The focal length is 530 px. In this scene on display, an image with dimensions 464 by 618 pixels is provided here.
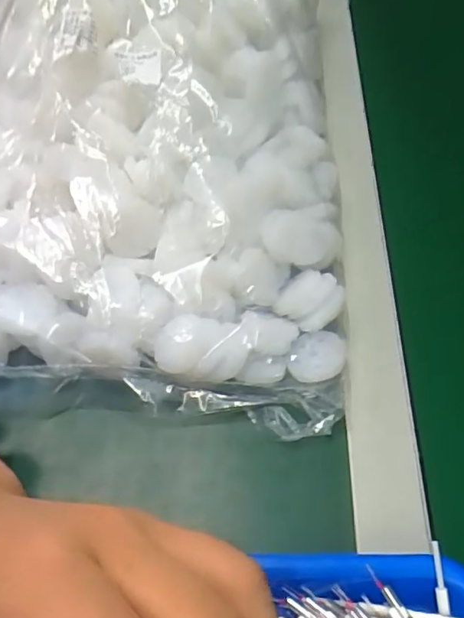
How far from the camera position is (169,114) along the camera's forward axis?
370 mm

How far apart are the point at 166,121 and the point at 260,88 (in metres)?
0.10

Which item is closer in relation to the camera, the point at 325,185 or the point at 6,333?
the point at 6,333

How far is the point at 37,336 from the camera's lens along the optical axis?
317mm

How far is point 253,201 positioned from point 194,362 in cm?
12.0

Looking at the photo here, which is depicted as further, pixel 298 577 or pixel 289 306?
pixel 289 306

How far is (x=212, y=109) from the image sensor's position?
0.39 meters

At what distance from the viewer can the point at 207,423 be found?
12.34 inches

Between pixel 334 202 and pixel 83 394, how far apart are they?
21.9 cm

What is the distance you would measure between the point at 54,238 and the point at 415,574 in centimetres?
27.1

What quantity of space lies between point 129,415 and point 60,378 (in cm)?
4.9

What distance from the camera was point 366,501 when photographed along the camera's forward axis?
0.983ft

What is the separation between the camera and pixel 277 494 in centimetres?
30.4

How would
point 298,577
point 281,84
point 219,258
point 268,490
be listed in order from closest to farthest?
1. point 298,577
2. point 268,490
3. point 219,258
4. point 281,84

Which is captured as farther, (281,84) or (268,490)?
(281,84)

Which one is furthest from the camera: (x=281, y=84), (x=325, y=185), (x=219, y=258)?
(x=281, y=84)

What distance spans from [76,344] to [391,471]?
202 millimetres

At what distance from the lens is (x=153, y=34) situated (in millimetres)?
411

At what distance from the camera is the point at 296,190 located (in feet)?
1.27

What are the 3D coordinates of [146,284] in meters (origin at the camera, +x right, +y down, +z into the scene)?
(-0.054, -0.013, 0.336)

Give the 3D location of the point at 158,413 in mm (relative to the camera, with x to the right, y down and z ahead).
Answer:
(-45, 64, 313)

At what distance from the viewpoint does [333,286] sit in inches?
13.69

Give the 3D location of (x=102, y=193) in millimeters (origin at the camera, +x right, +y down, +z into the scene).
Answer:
(-77, -66, 325)
